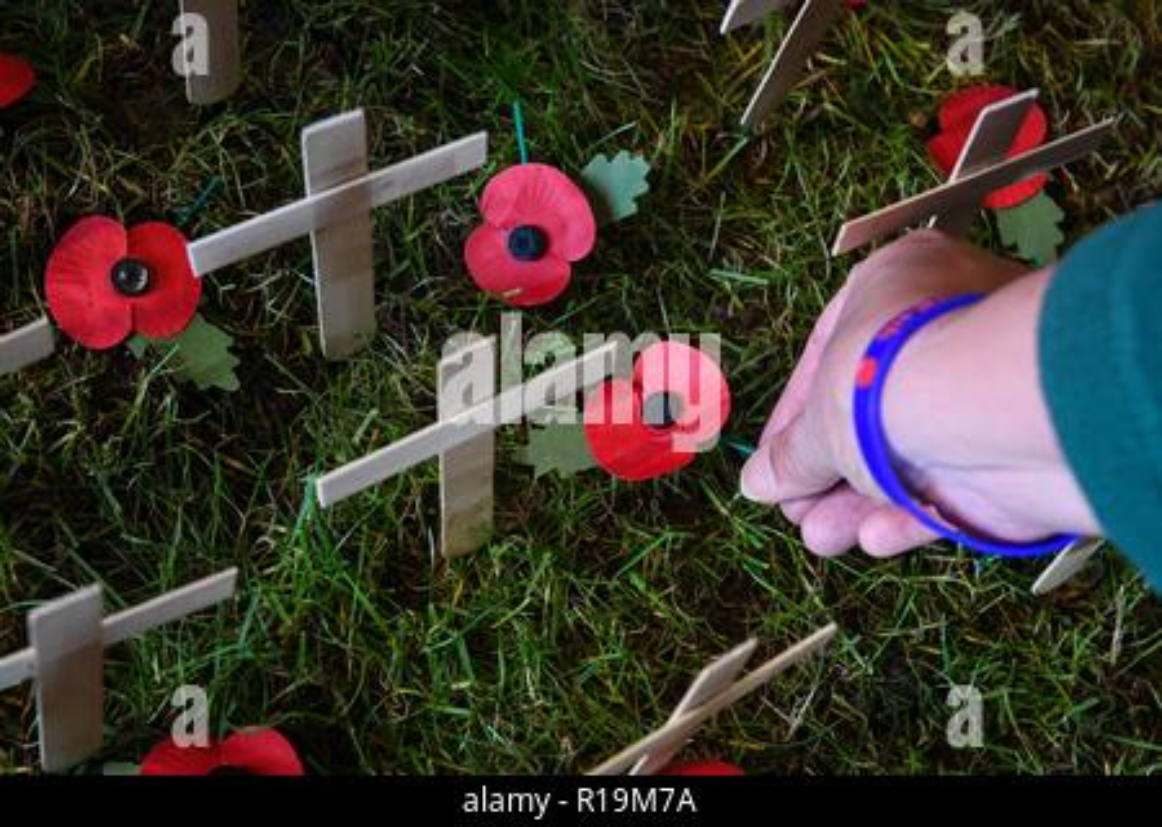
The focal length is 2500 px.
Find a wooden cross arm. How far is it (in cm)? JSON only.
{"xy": [468, 425], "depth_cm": 78.2}
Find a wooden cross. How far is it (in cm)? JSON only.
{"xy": [468, 438], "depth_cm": 78.8}
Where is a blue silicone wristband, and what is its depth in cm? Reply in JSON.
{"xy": [881, 445], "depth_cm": 70.1}
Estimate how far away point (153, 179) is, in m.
0.853
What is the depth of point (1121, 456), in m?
0.610
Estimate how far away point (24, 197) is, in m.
0.842
